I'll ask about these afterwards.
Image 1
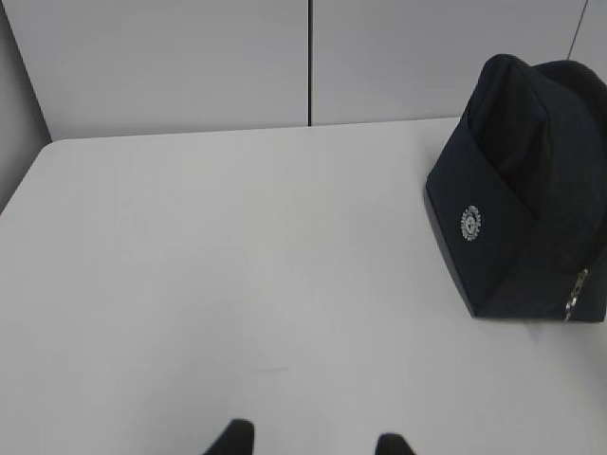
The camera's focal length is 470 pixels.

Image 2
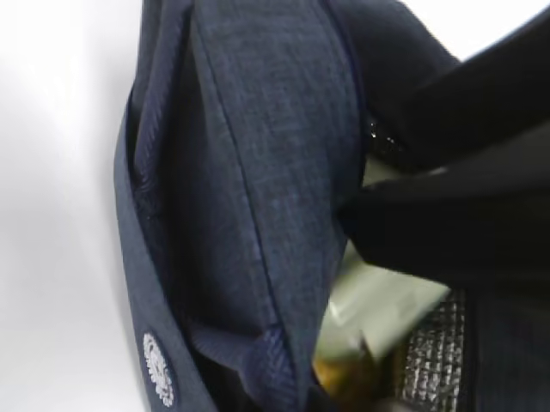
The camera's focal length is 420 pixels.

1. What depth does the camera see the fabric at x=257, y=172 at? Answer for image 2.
It's roughly 11.0 centimeters from the lens.
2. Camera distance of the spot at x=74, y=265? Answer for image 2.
Approximately 28.1 centimeters.
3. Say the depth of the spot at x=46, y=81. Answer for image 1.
Its depth is about 64.0 centimeters.
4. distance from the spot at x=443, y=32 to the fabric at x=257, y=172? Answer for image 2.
roughly 43.1 centimeters
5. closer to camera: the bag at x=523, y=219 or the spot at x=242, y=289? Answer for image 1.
The bag at x=523, y=219.
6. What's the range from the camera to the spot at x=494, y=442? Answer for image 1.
Roughly 35.1 centimeters.
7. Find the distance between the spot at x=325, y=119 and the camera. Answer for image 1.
Looks like 72.4 centimeters.
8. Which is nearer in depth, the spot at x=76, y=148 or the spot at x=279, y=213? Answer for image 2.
The spot at x=279, y=213, by the look of it.
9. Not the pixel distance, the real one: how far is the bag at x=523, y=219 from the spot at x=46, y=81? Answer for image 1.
It comes to 61.5 centimeters.
